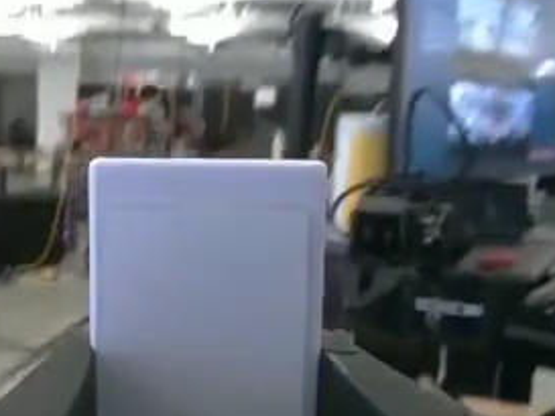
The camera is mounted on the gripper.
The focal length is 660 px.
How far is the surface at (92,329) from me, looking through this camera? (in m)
0.098m
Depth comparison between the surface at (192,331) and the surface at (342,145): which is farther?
The surface at (342,145)
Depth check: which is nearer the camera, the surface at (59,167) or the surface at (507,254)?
The surface at (507,254)
